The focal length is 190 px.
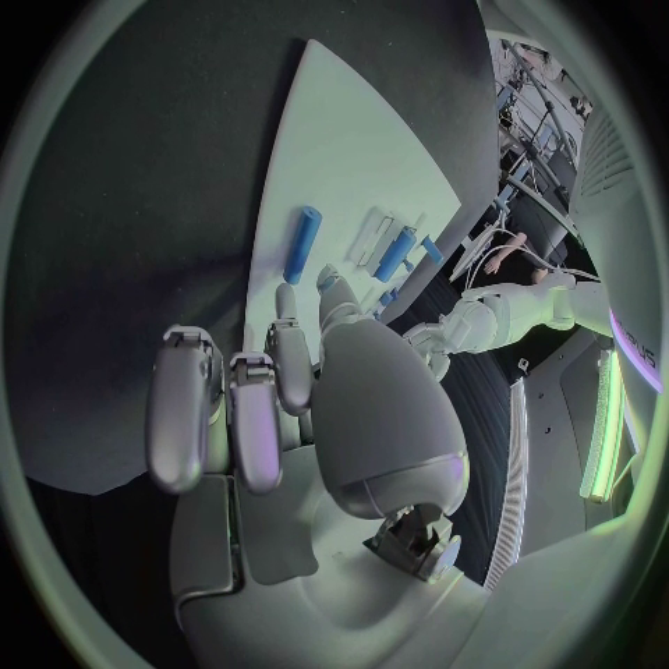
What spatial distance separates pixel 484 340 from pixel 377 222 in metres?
0.310

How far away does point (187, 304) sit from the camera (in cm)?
11.2

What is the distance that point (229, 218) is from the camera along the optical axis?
93mm

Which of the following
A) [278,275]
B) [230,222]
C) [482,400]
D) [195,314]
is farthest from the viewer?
[482,400]

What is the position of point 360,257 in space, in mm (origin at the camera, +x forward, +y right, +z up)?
(192, 32, 65)

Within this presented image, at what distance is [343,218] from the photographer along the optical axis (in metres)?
0.148

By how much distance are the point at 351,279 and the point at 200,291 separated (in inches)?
7.06

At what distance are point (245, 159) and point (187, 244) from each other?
5.0 cm

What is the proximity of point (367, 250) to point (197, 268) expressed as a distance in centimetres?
15.6

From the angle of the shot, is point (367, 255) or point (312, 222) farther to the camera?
point (367, 255)

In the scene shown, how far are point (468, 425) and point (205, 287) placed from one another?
1886 mm

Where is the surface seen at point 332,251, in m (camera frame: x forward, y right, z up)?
(0.173, 0.002, 0.062)

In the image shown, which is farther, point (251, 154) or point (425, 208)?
point (425, 208)

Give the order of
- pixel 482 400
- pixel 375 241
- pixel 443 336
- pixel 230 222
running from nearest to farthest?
pixel 230 222 < pixel 375 241 < pixel 443 336 < pixel 482 400

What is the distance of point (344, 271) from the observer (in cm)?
21.4

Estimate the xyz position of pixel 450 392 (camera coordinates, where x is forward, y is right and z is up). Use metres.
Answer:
(1.361, 1.010, -0.395)

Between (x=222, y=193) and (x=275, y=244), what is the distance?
0.162ft

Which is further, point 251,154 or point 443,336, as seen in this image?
point 443,336

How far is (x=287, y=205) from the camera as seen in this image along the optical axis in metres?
0.108

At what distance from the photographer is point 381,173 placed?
13.2 cm

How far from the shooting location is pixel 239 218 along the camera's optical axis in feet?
0.319

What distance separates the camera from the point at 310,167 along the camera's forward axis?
0.318 feet

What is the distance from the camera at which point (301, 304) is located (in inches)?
8.18
